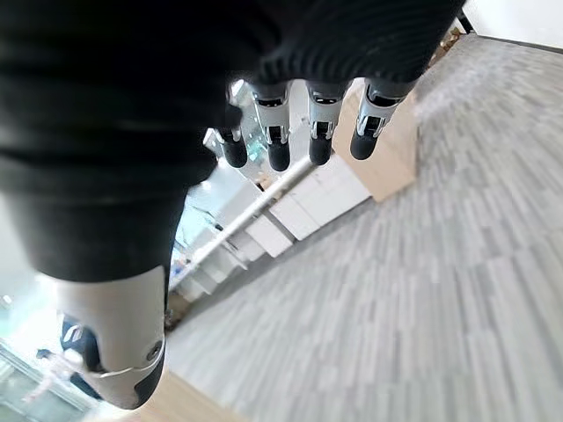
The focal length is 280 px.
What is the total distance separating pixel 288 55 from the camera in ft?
0.212

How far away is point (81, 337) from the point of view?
0.081 meters

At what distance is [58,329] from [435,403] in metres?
0.944

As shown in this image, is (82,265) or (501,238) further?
(501,238)

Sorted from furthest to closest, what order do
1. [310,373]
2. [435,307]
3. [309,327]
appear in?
[309,327] > [310,373] > [435,307]

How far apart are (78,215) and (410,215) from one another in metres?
1.627

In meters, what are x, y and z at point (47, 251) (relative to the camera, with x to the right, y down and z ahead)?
(-0.049, 0.006, 0.062)

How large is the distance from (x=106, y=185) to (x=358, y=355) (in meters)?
1.154

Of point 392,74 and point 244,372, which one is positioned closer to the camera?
point 392,74

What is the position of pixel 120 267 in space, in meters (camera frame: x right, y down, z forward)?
(-0.038, 0.011, 0.071)

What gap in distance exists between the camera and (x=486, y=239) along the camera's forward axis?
101.8 centimetres

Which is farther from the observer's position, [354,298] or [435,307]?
[354,298]

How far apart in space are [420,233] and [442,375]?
2.268 ft

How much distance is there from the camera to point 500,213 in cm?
106.2

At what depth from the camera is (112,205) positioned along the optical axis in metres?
0.058

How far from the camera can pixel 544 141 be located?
1.179 m

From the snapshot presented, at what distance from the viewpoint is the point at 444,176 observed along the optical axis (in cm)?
153.4

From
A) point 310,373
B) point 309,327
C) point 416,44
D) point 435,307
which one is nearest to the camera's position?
point 416,44

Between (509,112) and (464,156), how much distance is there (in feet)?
1.270

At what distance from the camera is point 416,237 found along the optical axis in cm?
130.2

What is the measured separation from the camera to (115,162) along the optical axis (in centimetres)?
5.3

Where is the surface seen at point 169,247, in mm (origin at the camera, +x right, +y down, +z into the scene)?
(-29, 7, 81)

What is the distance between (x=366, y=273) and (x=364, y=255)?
0.538 ft
